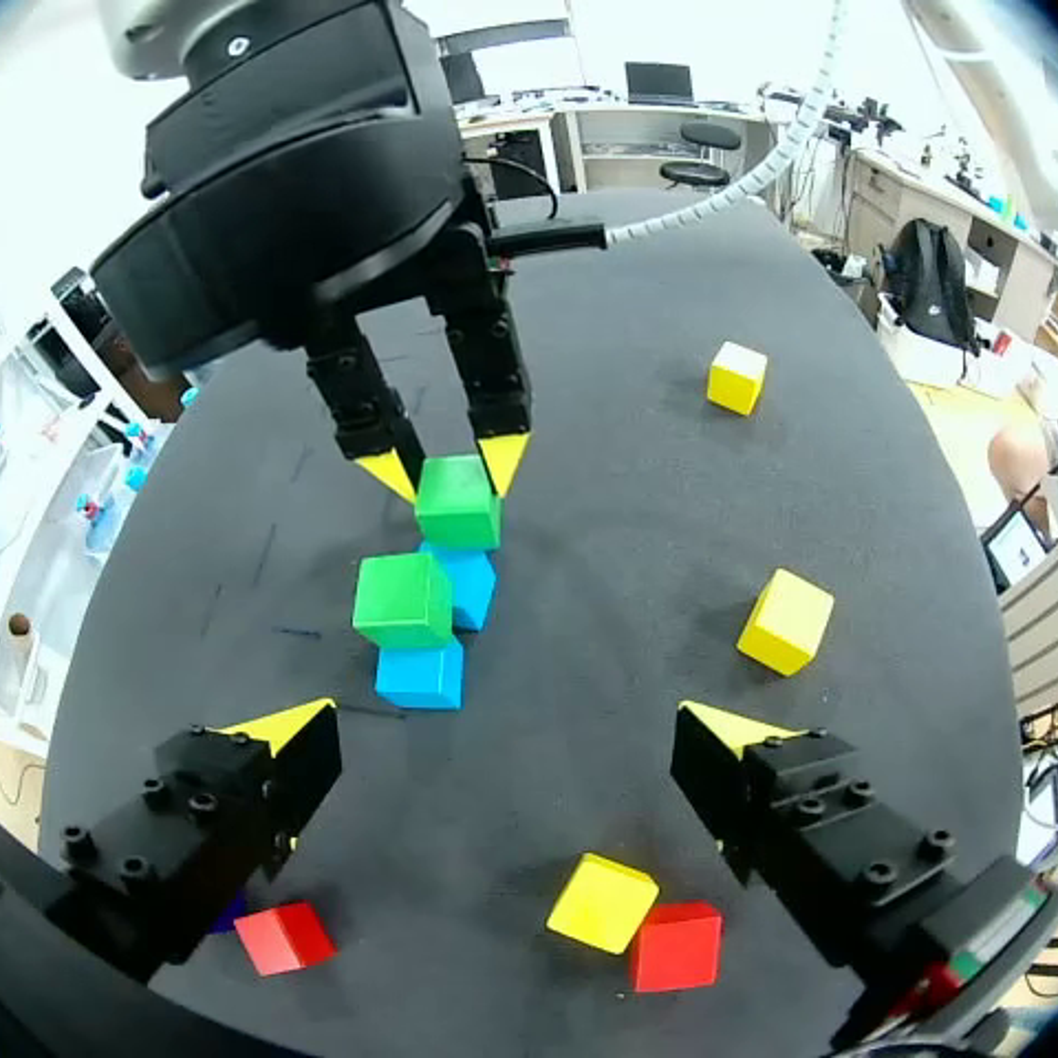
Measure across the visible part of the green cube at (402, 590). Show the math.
Physical size ≈ 3.5 cm
Edge pixels: (402, 556), (402, 646)
Apparent size = 646 - 556 = 90 px
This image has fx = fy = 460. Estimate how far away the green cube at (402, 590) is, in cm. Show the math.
Distance = focal length * physical size / apparent size = 460 * 3.5 / 90 = 17.9 cm
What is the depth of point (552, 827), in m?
0.17
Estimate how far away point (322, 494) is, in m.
0.29
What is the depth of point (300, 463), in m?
0.31
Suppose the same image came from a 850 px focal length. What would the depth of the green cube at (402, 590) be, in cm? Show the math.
Distance = focal length * physical size / apparent size = 850 * 3.5 / 90 = 33.1 cm
